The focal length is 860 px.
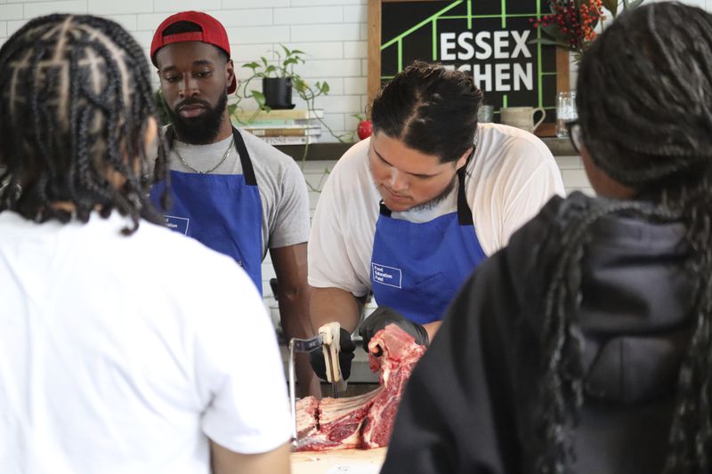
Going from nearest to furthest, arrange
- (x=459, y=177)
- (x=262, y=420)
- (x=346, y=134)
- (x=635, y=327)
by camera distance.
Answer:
(x=635, y=327), (x=262, y=420), (x=459, y=177), (x=346, y=134)

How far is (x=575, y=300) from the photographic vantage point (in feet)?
2.93

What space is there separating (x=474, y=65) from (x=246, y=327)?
127 inches

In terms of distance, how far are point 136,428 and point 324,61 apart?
3323 millimetres

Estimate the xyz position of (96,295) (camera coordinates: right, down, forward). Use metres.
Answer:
(-0.31, 0.07, 1.03)

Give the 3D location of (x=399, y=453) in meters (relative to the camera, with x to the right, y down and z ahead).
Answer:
(0.05, 0.26, 1.02)

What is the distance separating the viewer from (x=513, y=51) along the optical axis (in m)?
4.05

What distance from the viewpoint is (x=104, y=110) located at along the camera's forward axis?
1050 millimetres

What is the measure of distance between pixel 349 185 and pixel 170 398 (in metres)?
1.50

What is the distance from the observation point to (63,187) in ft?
3.45

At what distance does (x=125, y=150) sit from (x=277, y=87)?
2.94 m

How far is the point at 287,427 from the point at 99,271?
0.32 m

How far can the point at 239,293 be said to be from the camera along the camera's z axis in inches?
42.1

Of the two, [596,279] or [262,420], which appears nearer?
[596,279]

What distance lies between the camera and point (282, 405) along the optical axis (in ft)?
3.66

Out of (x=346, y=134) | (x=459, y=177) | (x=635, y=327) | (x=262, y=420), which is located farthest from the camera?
(x=346, y=134)

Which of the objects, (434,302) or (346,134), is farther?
(346,134)

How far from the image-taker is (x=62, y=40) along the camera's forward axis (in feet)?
3.43

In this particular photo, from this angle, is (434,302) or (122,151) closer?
(122,151)

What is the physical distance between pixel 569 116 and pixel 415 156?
77.2 inches

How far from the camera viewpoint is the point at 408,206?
2311 millimetres

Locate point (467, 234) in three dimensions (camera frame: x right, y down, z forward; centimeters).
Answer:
(31, -1, 238)

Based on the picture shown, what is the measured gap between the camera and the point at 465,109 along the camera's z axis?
220 centimetres
